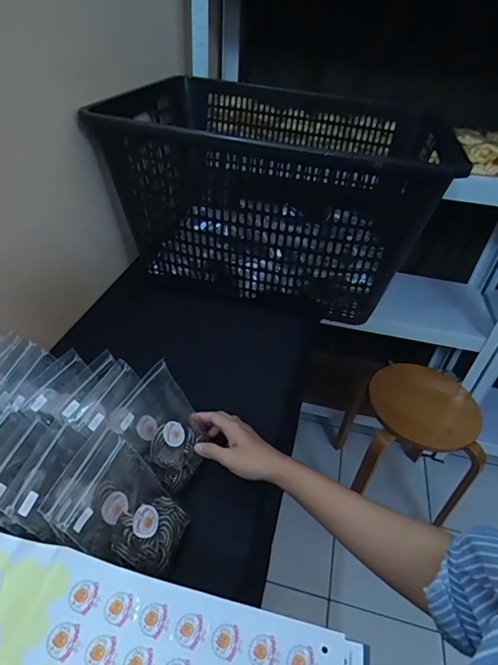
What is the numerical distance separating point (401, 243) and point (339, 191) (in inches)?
6.04

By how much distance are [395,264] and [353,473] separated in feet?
3.623

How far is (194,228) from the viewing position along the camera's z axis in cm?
67.7

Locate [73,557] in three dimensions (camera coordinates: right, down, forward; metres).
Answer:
(-0.149, 0.191, 0.347)

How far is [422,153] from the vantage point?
822mm

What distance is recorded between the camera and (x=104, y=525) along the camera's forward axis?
388mm

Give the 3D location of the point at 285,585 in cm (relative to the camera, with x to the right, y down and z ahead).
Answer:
(10.5, 72.7, 117.6)

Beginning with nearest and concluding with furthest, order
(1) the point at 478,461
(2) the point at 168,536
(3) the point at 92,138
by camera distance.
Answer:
(2) the point at 168,536, (3) the point at 92,138, (1) the point at 478,461

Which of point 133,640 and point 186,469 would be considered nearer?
point 133,640

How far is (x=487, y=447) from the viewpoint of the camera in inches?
57.00

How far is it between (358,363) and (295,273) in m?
0.970

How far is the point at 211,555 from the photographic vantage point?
46.6 cm

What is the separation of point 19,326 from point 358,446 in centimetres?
127.7

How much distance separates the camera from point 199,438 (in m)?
0.510

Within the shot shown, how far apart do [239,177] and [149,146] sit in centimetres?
14.0

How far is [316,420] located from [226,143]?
49.12 inches

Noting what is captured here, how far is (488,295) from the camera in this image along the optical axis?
1.430 metres

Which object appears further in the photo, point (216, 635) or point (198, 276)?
point (198, 276)

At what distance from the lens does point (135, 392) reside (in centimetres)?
49.5

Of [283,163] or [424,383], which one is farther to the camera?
[424,383]

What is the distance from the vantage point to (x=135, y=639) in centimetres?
32.0

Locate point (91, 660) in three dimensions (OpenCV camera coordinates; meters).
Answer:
(-0.118, 0.246, 0.307)

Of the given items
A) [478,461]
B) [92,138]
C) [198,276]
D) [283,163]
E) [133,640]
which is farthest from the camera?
[478,461]
